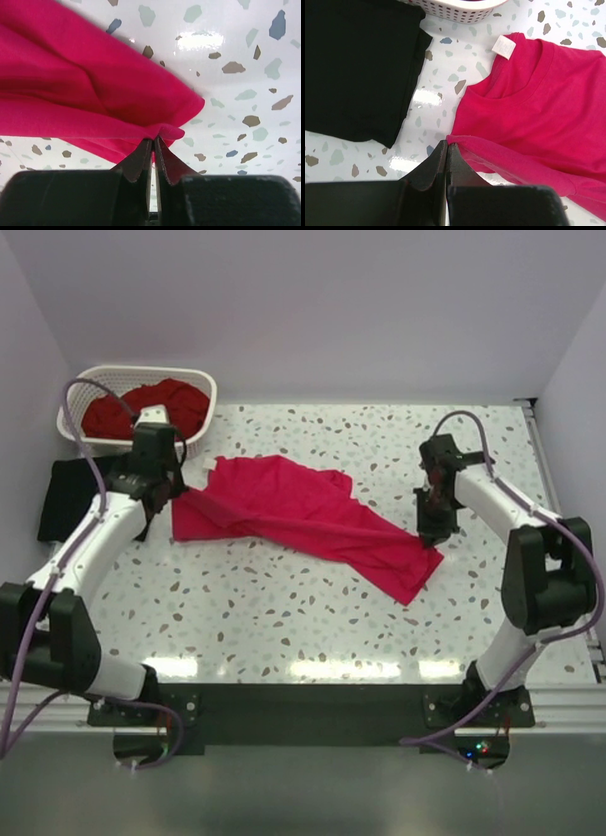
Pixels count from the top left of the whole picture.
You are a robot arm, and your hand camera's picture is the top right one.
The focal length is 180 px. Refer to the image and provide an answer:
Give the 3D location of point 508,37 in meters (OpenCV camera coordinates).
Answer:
(0.079, -0.121, 0.286)

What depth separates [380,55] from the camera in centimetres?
27.6

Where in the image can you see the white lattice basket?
(455, 10)

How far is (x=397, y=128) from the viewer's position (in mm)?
280

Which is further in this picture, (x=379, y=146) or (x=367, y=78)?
(x=379, y=146)

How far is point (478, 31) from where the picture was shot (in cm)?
30.5

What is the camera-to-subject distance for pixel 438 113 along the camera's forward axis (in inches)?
11.81

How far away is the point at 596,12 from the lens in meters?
0.310

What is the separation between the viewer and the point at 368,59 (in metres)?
0.276

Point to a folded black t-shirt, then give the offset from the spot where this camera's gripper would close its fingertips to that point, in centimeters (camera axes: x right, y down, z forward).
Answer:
(356,66), offset (-14.7, -9.7, 12.8)

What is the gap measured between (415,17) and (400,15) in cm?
2.2

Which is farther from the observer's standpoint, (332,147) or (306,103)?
(332,147)

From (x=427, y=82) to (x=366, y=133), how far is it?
0.401ft

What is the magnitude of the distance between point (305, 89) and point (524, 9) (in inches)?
14.61

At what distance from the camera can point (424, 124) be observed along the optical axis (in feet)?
0.981

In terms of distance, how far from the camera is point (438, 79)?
30.1cm

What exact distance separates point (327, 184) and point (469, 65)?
11.36 inches

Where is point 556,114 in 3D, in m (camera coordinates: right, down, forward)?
(0.157, 0.001, 0.293)
